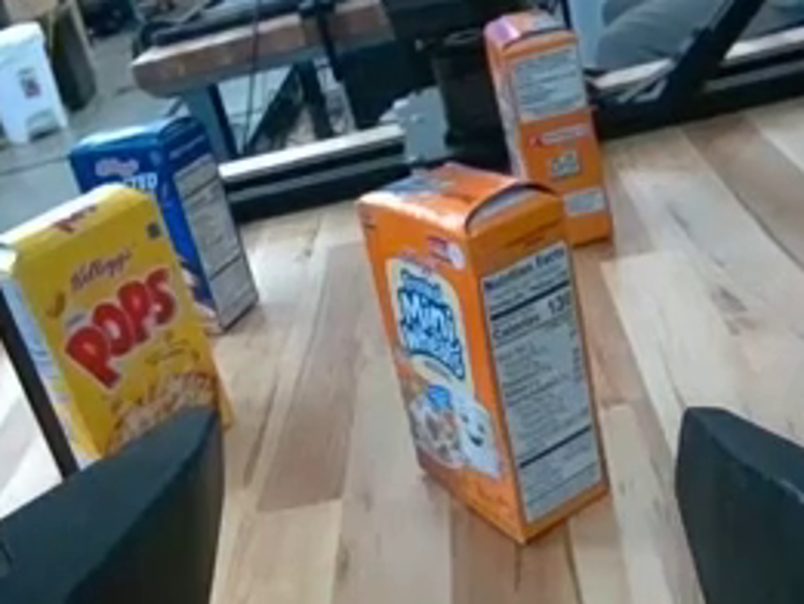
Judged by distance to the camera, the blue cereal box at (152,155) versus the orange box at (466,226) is farther.
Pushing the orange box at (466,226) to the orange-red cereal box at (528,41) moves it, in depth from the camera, farther
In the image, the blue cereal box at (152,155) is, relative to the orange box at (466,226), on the left.
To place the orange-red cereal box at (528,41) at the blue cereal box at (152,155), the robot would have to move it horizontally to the left in the image.
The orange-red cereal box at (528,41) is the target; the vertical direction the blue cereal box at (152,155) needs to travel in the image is up.
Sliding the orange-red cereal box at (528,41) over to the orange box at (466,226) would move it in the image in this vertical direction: down.
